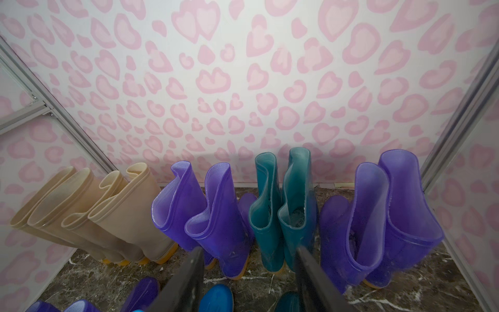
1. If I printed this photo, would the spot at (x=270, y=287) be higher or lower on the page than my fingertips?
lower
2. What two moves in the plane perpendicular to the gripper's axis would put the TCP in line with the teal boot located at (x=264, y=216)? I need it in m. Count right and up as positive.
[+0.027, -0.132]
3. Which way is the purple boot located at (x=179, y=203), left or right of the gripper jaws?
left
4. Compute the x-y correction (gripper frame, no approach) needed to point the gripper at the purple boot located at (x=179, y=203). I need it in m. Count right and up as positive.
[-0.138, -0.145]
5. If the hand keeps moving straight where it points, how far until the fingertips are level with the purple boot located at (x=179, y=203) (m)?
0.209
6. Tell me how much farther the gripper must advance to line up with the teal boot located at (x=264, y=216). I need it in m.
0.164
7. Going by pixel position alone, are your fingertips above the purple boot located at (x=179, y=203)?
no
